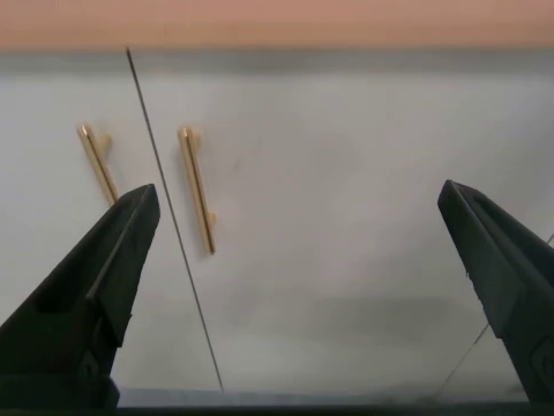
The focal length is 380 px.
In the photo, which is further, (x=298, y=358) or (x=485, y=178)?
(x=298, y=358)

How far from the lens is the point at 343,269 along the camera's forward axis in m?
0.43

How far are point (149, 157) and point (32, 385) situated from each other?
0.883 feet

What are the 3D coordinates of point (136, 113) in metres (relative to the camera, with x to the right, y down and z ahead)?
(-0.106, -0.071, 0.281)

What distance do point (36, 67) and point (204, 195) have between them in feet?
0.52

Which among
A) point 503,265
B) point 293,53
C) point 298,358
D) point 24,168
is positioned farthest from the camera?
point 298,358

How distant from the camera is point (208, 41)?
0.24 m

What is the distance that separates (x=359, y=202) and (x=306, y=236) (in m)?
0.07

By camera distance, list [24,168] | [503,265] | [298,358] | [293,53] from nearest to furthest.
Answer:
[503,265]
[293,53]
[24,168]
[298,358]

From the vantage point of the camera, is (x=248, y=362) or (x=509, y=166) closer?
(x=509, y=166)

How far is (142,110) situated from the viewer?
0.28 m

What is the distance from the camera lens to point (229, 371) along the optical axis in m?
0.67

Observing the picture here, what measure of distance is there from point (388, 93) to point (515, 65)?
8.3cm

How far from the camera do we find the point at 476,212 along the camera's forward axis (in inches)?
4.28

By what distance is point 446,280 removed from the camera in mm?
443

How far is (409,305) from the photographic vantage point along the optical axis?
0.49 metres

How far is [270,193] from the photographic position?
13.44 inches

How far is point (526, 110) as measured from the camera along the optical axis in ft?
0.91

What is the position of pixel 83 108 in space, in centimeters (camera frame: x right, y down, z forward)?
(-14.6, -7.5, 27.9)

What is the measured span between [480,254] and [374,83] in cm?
18.7

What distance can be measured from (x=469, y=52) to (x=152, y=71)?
212 mm

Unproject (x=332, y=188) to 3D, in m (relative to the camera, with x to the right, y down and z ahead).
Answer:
(0.050, -0.017, 0.337)

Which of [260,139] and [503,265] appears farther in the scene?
[260,139]
